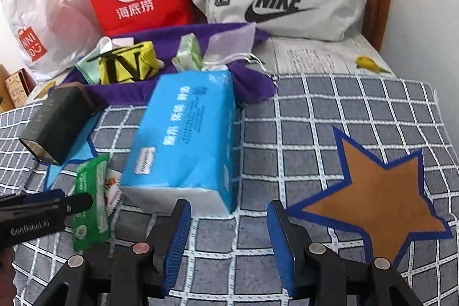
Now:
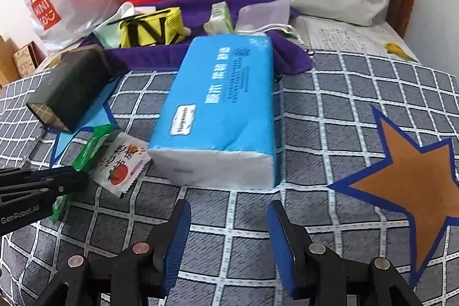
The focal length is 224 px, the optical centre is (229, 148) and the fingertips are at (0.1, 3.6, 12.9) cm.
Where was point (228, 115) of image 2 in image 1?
[181, 155]
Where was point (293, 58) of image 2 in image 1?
[257, 86]
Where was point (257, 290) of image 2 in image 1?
[213, 303]
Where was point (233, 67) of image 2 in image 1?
[190, 107]
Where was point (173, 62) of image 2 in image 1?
[146, 98]
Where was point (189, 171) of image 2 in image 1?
[155, 202]
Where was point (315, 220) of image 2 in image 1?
[267, 242]
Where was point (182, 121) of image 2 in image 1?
[144, 162]
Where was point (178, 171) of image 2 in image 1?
[146, 202]
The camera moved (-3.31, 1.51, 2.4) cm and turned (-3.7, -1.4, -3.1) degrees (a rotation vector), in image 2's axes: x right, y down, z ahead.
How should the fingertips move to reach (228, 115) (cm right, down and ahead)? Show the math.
In image 1: (181, 155)
Lens distortion: small
Corrected for the turn = (181, 155) rotated by (3.7, 1.4, 3.1) degrees = (187, 138)
Disparity in x = 187 - 228 = -41 px
Pixels from centre = 187 - 229 = -42 px
Depth = (focal length × move right - pixels from centre × move ahead) / disparity = (224 × (-3.31) - (-42) × 2.4) / (-41) = (-741.44 - (-100.8)) / (-41) = -640.64 / (-41) = 15.6 cm
Right of the camera = (x - centre x) × depth / focal length = (228 - 229) × 15.6 / 224 = -0.1 cm
Down from the camera = (y - centre y) × depth / focal length = (115 - 148) × 15.6 / 224 = -2.3 cm
Offset = (right, down, depth) - fingertips = (-0.1, -2.3, 15.6) - (0.1, 3.6, 12.9) = (-0.2, -5.9, 2.7) cm
Would the fingertips close on that exact spot? no
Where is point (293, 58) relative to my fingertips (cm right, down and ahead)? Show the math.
In image 1: (257, 86)
Lens distortion: too large to triangulate
Depth by eye ≈ 25.7 cm
Right of the camera ≈ 8.1 cm
Down from the camera ≈ -11.3 cm
Offset = (right, down, depth) - fingertips = (8.1, -11.3, 25.7) - (0.1, 3.6, 12.9) = (8.0, -14.9, 12.8) cm
Would the fingertips close on that exact spot? no
